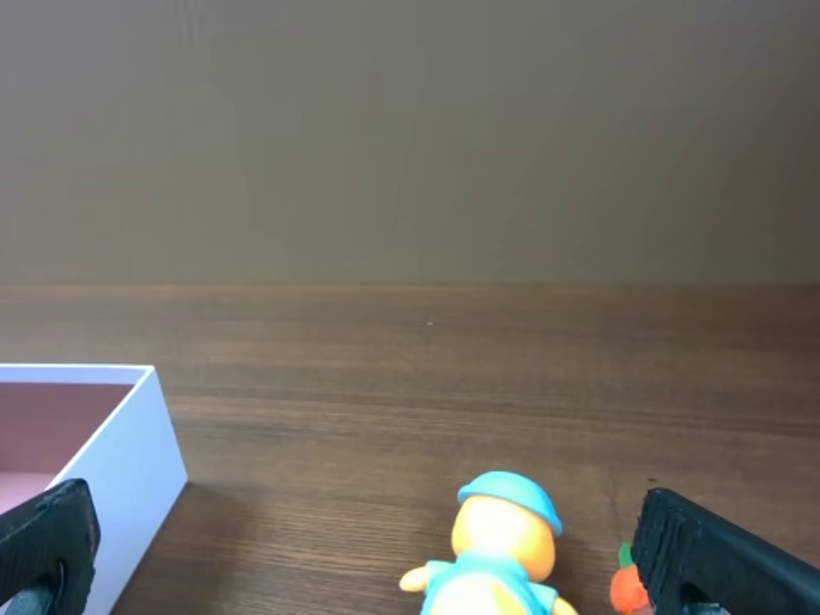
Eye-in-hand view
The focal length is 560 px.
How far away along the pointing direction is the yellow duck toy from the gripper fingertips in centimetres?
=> Around 13.0 cm forward.
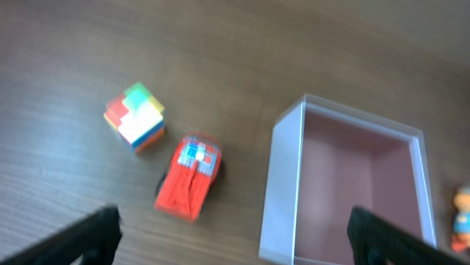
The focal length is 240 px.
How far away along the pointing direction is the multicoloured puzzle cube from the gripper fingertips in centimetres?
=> Around 19.1 cm forward.
